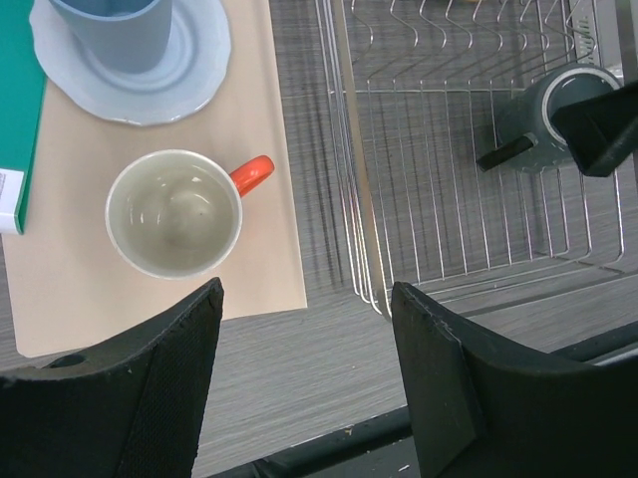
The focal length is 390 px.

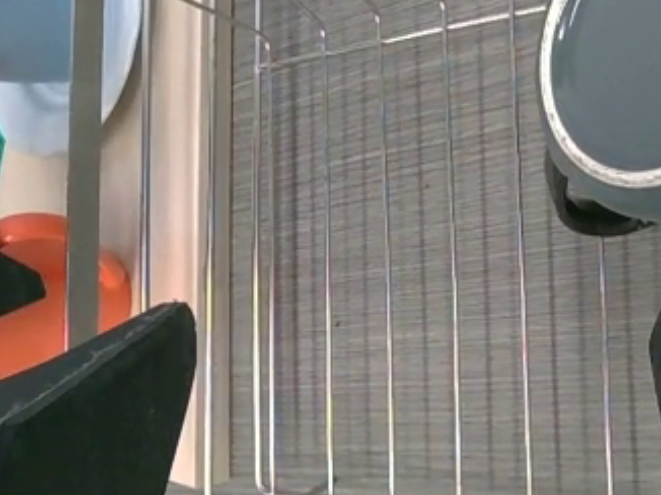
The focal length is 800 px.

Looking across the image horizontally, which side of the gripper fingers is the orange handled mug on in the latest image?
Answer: left
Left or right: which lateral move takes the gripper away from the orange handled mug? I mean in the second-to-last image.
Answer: right
